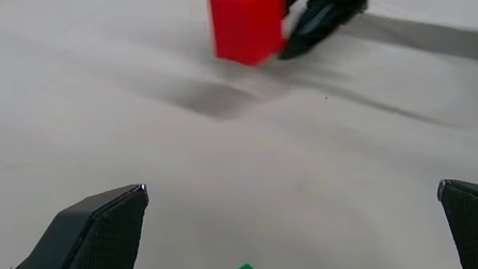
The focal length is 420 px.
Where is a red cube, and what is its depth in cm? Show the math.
Pixel: (249, 19)
Edges: (210, 20), (283, 20)
Size in pixels = 283 - 210 = 73 px
Real size ≈ 4.4 cm
Distance = focal length × real size / size in pixels = 420 × 4.4 / 73 = 25.3 cm
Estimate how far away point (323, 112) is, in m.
0.279
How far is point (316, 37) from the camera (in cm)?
26.7
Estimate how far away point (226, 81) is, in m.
0.309
